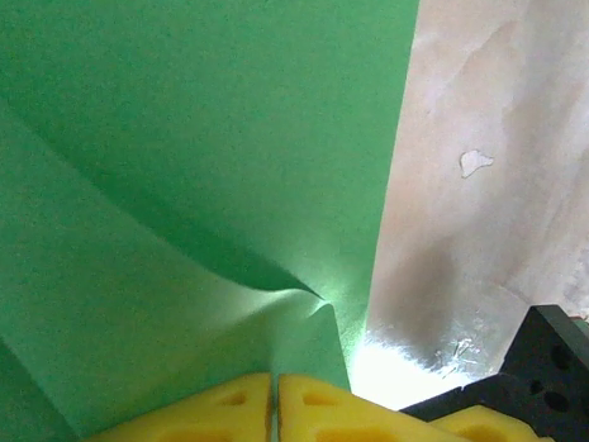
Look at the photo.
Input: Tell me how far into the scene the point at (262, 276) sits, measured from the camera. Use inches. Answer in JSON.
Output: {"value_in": 3.2}
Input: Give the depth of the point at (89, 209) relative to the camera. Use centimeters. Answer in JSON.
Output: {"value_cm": 5.6}
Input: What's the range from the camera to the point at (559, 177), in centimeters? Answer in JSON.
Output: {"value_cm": 16.3}
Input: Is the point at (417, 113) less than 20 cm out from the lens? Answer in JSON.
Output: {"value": true}
